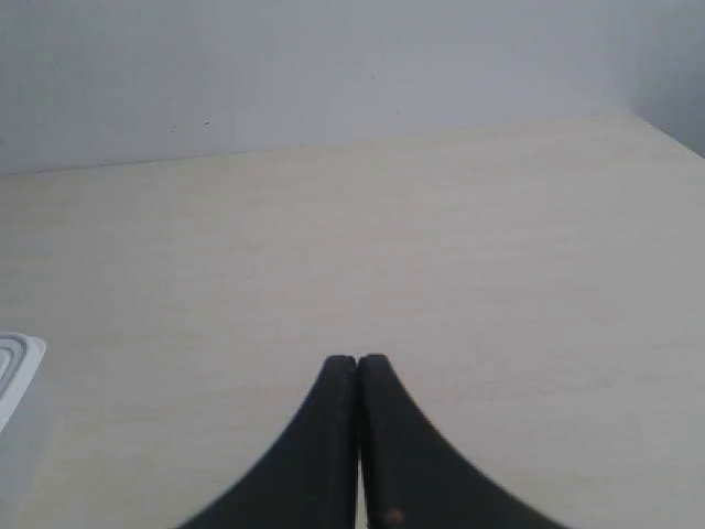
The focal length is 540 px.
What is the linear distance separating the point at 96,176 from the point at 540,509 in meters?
0.61

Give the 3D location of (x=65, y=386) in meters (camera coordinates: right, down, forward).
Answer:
(-0.196, 0.098, 0.377)

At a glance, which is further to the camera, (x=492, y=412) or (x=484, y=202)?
(x=484, y=202)

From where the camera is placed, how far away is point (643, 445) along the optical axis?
309 millimetres

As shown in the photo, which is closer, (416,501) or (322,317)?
(416,501)

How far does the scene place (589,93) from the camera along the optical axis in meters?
0.71

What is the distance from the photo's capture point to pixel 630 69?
2.291 feet

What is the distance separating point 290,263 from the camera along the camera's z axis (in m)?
0.48

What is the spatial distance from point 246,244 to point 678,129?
61.7 centimetres

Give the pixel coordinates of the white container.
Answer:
(15, 380)

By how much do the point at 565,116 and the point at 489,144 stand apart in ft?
0.44

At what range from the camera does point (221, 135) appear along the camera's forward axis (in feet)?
2.33

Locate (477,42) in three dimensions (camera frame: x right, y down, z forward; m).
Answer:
(0.153, -0.244, 0.662)

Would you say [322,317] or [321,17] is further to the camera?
[321,17]

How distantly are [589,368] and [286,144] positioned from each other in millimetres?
485

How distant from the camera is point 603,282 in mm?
435

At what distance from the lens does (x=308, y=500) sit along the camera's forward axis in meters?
0.07

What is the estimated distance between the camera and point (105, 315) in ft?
1.44
